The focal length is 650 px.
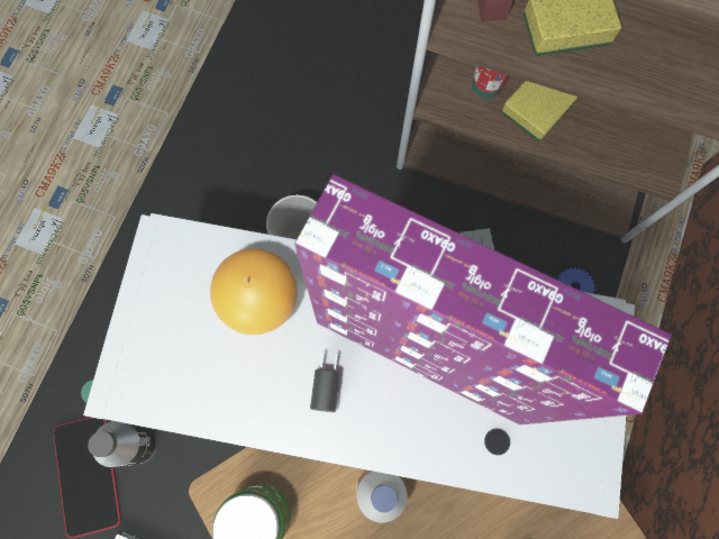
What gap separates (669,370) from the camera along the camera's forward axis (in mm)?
1457

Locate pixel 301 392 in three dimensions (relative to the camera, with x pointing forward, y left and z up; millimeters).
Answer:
(610, 55, -116)

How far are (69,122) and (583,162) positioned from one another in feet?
4.577

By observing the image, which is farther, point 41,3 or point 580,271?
point 41,3

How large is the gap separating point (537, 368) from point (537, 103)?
0.562 m

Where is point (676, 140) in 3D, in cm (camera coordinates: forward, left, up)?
(86.2, -42.3, 17.1)

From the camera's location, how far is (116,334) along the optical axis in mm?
621

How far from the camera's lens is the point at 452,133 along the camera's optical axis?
1.036 metres

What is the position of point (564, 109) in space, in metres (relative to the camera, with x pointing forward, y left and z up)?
(0.842, -0.267, 0.208)

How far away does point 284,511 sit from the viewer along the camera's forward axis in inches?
32.36

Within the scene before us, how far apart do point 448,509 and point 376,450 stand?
359 millimetres

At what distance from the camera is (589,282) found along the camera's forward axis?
977mm

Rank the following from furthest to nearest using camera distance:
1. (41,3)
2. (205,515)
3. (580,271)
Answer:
(41,3)
(580,271)
(205,515)

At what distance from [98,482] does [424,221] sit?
2.387ft

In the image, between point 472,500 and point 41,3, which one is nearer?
point 472,500

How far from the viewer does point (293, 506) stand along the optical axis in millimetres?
896

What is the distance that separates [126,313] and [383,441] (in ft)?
0.904

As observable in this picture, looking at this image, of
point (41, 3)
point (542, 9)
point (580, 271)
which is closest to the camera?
point (542, 9)

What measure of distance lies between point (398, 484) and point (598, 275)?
45.0cm

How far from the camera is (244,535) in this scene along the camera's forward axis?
29.77 inches

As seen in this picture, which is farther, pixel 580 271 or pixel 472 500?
pixel 580 271

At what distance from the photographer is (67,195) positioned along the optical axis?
1665 mm

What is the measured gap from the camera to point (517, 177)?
101.8cm
